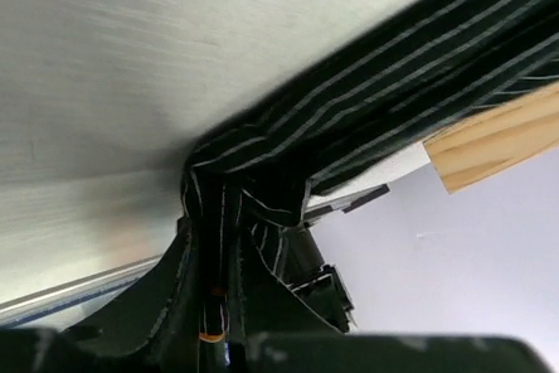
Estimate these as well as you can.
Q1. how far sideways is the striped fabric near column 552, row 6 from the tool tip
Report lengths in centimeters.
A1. 7.8cm right

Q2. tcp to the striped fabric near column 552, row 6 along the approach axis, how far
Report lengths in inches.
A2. 0.9in

